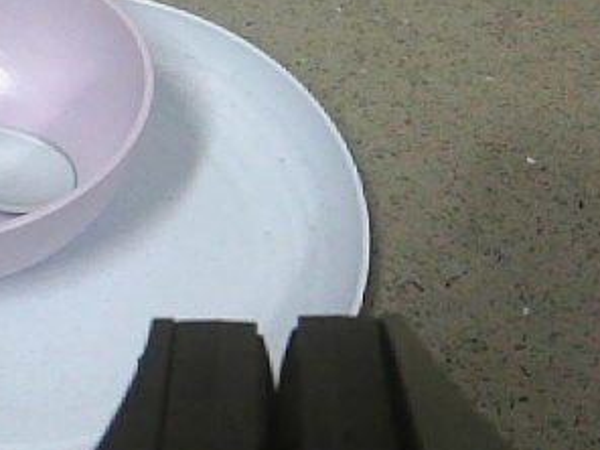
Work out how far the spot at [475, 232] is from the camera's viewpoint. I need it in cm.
38.3 cm
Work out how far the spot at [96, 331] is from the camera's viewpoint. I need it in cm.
32.4 cm
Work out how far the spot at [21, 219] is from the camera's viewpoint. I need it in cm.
27.9 cm
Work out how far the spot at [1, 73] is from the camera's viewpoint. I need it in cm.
36.9 cm
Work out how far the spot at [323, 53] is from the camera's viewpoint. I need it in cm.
43.5 cm
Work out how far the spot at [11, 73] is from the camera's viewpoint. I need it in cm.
36.9 cm
